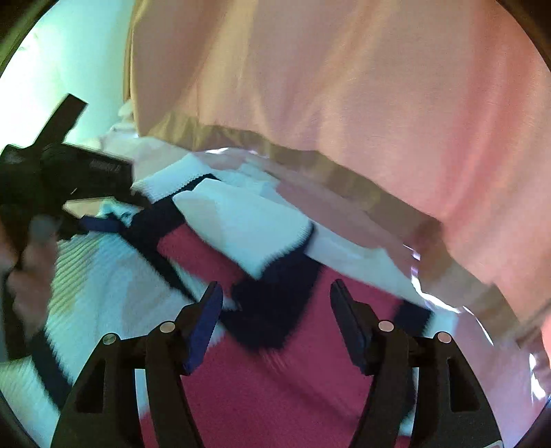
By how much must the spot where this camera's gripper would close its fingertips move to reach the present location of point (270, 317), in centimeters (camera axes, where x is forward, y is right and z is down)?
(7.0, 0.2, 5.3)

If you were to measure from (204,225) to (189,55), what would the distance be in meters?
0.33

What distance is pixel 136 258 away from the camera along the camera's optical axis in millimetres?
217

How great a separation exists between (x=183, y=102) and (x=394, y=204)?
0.43m

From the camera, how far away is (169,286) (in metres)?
0.20

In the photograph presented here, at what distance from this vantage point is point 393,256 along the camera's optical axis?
298mm

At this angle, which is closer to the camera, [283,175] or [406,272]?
[406,272]

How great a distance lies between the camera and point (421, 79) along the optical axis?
161mm

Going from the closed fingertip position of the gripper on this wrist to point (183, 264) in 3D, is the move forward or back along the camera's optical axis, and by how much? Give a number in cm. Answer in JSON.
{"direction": "forward", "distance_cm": 9.7}

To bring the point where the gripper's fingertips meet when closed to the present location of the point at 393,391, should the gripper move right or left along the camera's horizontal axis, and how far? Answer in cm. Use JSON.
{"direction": "right", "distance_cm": 3.5}

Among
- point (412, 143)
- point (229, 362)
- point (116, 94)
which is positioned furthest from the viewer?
point (116, 94)

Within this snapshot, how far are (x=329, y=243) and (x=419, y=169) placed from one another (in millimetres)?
172

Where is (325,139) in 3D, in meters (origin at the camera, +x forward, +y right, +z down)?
(0.288, 0.086, -0.131)

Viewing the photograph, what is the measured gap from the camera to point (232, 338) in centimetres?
17.9

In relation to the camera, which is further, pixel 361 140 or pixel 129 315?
pixel 361 140

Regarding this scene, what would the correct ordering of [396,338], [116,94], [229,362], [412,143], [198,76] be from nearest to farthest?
[396,338] < [229,362] < [412,143] < [198,76] < [116,94]

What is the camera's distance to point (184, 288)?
20.7cm

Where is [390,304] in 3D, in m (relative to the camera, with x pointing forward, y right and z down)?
(0.212, 0.147, 0.092)

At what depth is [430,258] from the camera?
237mm

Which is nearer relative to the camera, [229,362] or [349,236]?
[229,362]

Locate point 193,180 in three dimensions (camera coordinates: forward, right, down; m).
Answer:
(0.330, -0.122, -0.079)

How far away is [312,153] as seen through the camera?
31.3cm

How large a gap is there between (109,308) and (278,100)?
35.2cm

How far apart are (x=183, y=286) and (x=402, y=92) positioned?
350 millimetres

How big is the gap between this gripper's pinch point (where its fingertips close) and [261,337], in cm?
8.7

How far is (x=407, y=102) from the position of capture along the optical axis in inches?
7.60

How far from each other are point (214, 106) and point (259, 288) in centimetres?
31.9
